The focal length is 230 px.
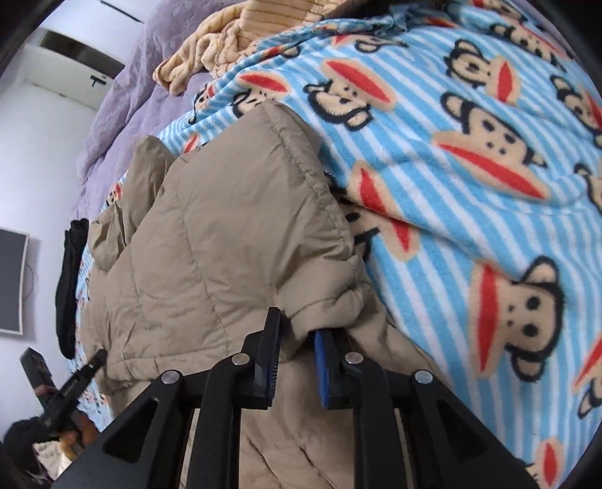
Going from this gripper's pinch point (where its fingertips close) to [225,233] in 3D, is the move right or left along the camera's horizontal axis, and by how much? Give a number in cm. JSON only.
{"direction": "left", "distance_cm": 4.3}

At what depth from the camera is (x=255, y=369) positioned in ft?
0.244

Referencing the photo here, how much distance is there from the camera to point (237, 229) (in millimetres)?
130

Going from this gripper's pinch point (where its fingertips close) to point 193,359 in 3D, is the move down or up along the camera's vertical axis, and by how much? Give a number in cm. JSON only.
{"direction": "down", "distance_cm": 4.0}

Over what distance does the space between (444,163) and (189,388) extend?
16.5 cm

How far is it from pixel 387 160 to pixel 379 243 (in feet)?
0.175

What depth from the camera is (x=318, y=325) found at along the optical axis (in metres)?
0.100

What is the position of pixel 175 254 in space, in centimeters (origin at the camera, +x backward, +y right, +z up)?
(-15.6, -9.0, 0.2)

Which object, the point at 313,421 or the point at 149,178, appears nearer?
the point at 313,421

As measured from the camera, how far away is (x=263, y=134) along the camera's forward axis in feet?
0.416

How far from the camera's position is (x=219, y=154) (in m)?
0.143

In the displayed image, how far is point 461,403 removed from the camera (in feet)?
0.158

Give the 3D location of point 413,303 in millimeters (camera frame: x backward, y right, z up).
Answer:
(-120, 70, -28)

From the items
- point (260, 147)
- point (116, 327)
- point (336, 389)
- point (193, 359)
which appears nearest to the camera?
point (336, 389)

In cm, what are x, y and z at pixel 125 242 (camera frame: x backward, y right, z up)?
(-25.1, -23.1, 2.0)

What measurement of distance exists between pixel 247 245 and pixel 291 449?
0.456 feet

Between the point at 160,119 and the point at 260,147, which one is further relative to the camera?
the point at 160,119

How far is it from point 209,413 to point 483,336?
142mm

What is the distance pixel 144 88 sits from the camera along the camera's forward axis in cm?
44.4

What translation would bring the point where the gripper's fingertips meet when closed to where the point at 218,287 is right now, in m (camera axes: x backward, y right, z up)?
(-0.010, -0.050, 0.017)

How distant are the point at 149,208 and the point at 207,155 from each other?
0.135 m

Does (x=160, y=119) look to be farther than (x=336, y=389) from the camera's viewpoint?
Yes

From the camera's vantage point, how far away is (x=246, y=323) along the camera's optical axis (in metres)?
0.133

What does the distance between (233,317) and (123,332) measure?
169 mm

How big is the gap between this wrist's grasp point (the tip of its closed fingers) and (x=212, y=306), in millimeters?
56

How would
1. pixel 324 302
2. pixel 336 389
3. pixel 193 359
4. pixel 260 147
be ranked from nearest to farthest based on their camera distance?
1. pixel 336 389
2. pixel 324 302
3. pixel 260 147
4. pixel 193 359

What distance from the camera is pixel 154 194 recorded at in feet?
0.742
